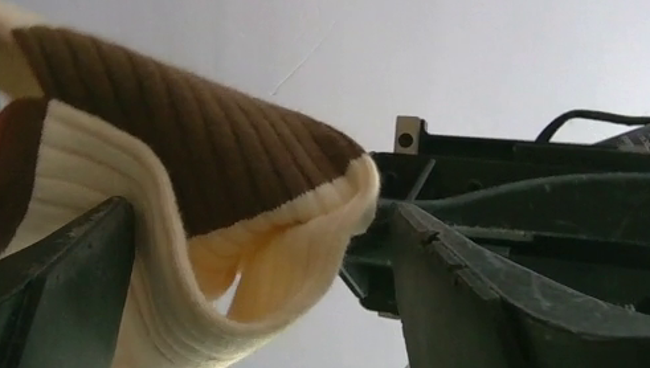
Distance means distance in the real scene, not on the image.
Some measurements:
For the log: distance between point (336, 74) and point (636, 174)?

Approximately 51.2 centimeters.

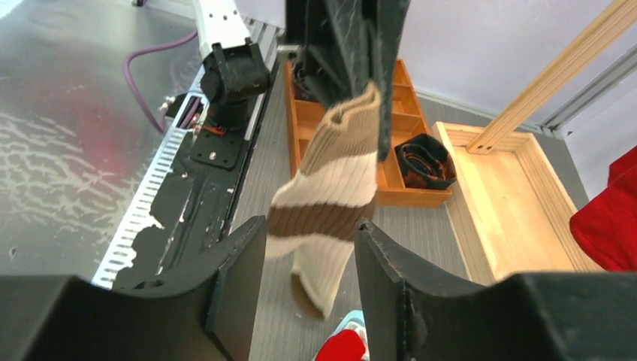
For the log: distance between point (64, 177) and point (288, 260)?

Approximately 32.7 centimeters.

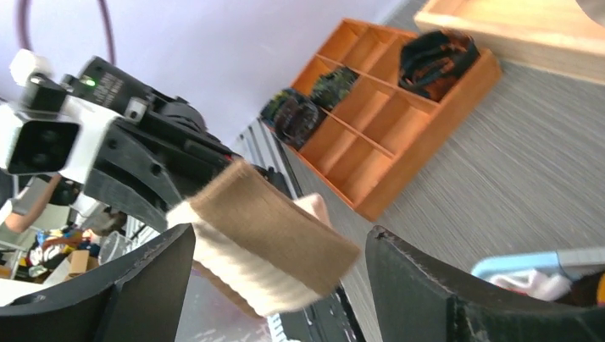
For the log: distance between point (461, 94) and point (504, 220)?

Approximately 16.7 centimeters.

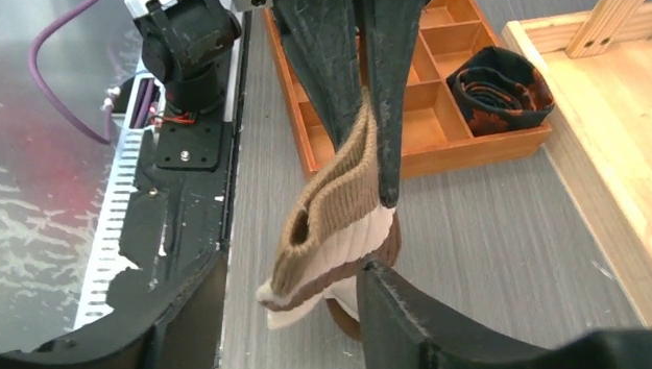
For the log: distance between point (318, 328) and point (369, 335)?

Approximately 30.9 centimeters.

